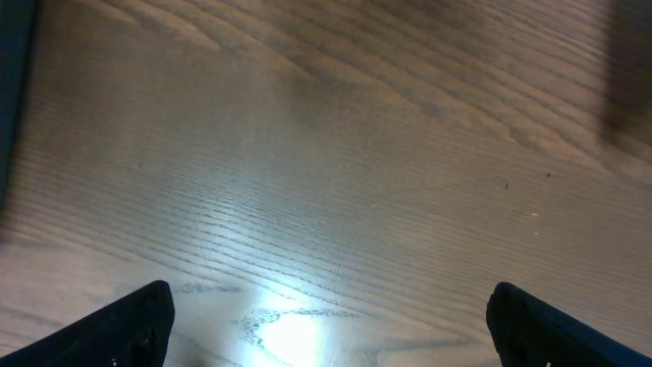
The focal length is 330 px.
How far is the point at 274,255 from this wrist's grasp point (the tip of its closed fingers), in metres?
0.189

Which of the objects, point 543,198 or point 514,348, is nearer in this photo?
point 514,348

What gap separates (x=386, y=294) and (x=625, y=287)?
8.97 inches

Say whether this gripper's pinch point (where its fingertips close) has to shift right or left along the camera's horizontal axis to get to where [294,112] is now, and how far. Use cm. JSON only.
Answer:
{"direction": "left", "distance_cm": 2.6}

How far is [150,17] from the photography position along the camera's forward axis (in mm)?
240

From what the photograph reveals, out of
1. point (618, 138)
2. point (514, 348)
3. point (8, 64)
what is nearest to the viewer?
point (514, 348)

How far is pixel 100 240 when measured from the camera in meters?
0.264

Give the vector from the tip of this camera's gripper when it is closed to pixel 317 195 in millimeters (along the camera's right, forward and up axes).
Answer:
(-9, 176, 25)

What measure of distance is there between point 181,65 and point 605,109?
34.7cm

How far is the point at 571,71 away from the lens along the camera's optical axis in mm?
269

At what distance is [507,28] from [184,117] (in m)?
0.263

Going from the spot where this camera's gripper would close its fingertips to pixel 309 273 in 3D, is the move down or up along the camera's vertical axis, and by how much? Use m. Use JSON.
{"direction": "down", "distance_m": 0.043}

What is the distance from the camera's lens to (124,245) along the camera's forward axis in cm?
26.7

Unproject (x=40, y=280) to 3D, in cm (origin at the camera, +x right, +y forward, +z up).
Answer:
(-23.5, 26.7, -7.9)

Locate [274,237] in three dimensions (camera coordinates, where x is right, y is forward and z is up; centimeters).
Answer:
(-4.5, 27.5, -4.4)

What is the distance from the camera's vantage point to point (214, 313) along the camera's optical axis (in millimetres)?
282

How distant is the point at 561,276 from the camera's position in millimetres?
301

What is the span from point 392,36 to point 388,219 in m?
0.146

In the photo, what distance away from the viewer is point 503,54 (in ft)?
0.863

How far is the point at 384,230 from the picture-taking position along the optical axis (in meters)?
0.281

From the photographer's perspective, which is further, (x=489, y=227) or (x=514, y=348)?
(x=489, y=227)

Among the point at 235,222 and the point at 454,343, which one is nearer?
the point at 235,222

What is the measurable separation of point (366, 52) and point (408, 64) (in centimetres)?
3.4

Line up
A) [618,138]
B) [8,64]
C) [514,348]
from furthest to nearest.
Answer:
[618,138]
[8,64]
[514,348]

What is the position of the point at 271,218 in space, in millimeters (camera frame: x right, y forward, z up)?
(-47, 272, -28)

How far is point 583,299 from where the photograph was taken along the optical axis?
306 mm
